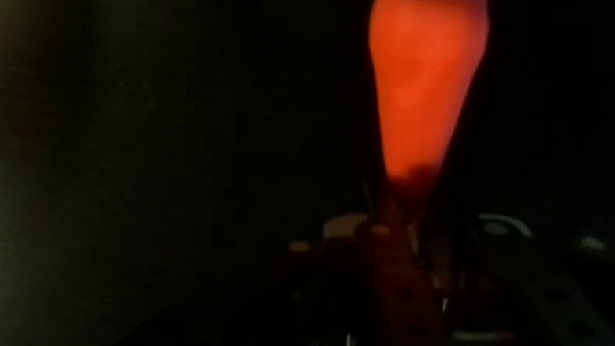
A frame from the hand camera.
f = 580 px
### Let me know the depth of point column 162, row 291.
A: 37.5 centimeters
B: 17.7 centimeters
A

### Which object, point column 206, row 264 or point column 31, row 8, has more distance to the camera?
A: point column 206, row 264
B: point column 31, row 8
A

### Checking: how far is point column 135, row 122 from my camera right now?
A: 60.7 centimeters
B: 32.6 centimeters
B

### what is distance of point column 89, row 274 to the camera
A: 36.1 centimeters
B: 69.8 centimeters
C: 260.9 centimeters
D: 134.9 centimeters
A

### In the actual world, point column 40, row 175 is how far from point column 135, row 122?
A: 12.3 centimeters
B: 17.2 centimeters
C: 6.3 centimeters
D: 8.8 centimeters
C

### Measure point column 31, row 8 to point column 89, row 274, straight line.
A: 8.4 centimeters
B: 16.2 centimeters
B

